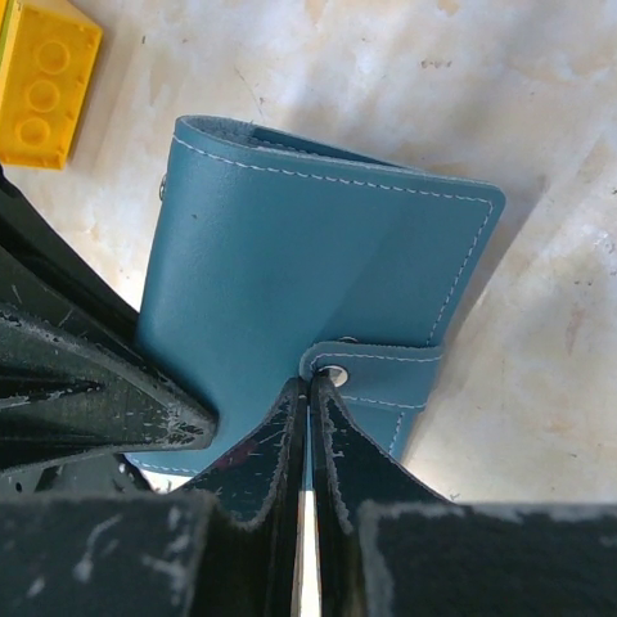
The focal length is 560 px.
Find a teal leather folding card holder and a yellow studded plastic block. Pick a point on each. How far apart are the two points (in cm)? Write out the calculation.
Teal leather folding card holder: at (319, 244), depth ≈ 12.7 cm
Yellow studded plastic block: at (17, 44), depth ≈ 20.4 cm
Offset in the image plane ≈ 14.0 cm
Depth offset = 20.4 − 12.7 = 7.7 cm
Total distance = √(offset in the image plane² + depth offset²) = √(14.0² + 7.7²) = 16.0 cm
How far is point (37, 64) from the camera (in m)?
0.213
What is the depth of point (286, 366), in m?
0.146
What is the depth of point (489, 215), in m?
0.129
